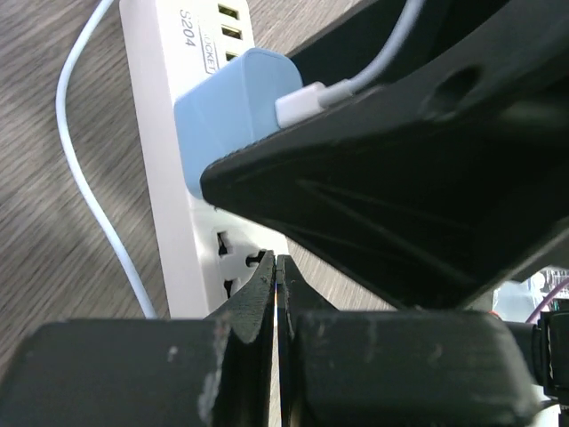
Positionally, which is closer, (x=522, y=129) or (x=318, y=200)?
(x=522, y=129)

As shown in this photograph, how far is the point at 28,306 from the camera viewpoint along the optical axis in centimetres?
11.8

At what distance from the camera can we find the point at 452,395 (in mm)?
30

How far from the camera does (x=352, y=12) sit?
0.378 feet

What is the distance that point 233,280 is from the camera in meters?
0.144

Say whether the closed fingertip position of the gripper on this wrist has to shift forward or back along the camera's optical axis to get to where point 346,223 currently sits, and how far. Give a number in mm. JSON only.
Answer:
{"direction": "back", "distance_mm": 54}

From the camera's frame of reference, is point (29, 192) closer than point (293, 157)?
No

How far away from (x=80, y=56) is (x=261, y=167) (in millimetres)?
103

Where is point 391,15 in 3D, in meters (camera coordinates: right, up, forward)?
(0.034, 0.063, 0.110)

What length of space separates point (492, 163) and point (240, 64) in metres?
0.075

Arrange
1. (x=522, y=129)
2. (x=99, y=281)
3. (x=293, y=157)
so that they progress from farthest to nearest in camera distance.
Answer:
(x=99, y=281) → (x=293, y=157) → (x=522, y=129)

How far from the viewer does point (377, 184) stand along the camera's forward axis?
3.20 inches

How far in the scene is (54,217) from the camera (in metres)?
0.126

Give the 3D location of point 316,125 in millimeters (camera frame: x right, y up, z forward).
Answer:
(7, 21, 80)

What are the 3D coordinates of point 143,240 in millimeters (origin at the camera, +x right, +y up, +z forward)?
(-61, -11, 149)

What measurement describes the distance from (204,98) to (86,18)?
7.3 centimetres

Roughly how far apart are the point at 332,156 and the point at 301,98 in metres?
0.033

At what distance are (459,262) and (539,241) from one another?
0.066 feet

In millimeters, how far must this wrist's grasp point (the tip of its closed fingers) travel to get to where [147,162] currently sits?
70

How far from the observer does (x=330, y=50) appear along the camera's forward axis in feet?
0.404

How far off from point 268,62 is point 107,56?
8.1cm

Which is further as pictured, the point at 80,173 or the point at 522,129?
the point at 80,173

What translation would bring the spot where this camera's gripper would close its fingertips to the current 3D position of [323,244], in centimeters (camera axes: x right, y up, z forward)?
(1.5, 1.0, -4.5)

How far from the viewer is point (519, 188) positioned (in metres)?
0.066

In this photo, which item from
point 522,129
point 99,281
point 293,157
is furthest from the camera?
point 99,281

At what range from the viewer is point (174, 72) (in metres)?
0.133

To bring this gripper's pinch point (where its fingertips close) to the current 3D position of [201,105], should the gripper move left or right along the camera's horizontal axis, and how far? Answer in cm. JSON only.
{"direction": "left", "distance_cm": 2.5}
